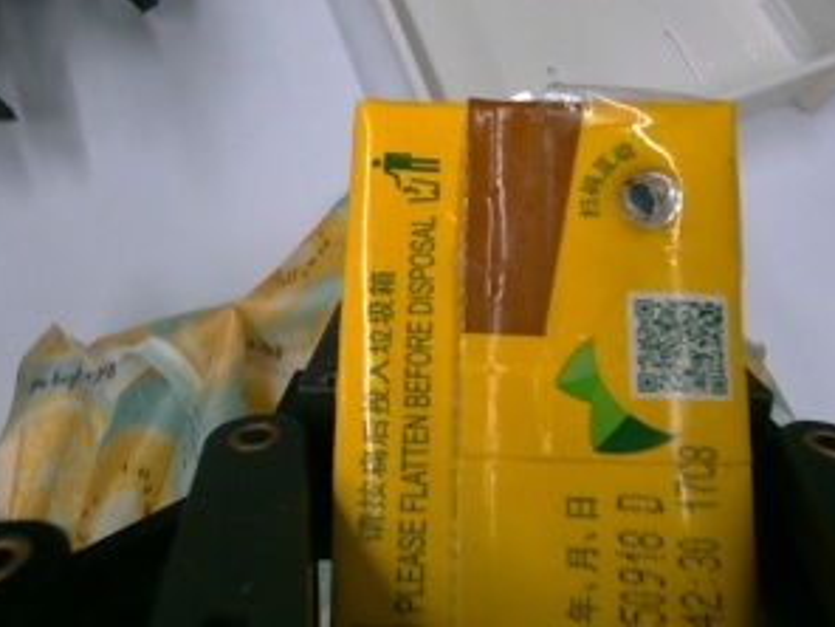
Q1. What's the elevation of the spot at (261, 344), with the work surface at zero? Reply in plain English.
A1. Relative to the work surface, the height of the spot at (261, 344) is 6.9cm.

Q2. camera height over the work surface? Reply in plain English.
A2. The lens's height over the work surface is 25.0cm.

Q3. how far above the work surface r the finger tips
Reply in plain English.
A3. The tool tip's height over the work surface is 14.1cm.

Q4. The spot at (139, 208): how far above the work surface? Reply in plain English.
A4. Relative to the work surface, the height of the spot at (139, 208) is 0.0cm.

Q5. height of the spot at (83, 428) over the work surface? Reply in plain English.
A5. Relative to the work surface, the height of the spot at (83, 428) is 3.0cm.

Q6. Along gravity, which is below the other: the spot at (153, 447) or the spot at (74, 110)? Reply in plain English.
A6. The one that's lower is the spot at (74, 110).

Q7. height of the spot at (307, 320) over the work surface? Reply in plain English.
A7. Relative to the work surface, the height of the spot at (307, 320) is 7.5cm.

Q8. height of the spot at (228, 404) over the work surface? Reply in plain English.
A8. Measured up from the work surface, the spot at (228, 404) is at 8.0cm.

